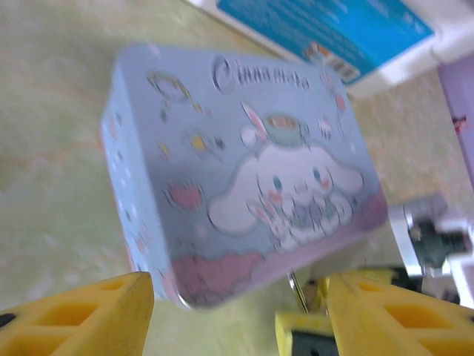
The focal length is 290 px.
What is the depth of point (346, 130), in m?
0.218
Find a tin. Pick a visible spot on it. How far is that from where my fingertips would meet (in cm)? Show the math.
Where the fingertips would meet: pixel (240, 268), depth ≈ 9.5 cm
Tin: pixel (237, 170), depth ≈ 15.3 cm
Ahead = object depth - fingertip depth = 15.3 - 9.5 = 5.8 cm
Right of the fingertips ≈ -0.1 cm
Down from the fingertips ≈ -3.3 cm
Distance = sqrt(ahead^2 + right^2 + down^2) = sqrt(5.8^2 + (-0.1)^2 + (-3.3)^2) = 6.7 cm
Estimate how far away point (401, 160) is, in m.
0.407
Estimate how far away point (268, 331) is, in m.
0.219
